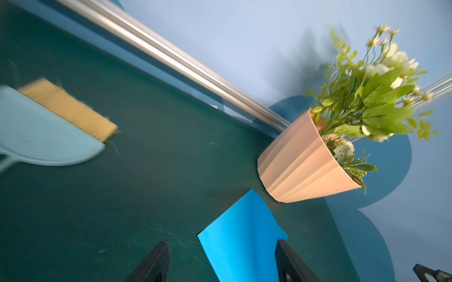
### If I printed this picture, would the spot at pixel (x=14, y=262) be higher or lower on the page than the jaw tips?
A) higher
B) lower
B

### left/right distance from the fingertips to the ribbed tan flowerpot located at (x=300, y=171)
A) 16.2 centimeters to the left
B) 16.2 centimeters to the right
B

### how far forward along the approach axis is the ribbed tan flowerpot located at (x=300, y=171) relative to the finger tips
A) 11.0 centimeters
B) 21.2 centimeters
B

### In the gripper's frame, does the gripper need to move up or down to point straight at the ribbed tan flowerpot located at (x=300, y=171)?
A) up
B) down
B

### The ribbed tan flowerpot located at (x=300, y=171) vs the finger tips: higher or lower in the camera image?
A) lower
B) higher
B

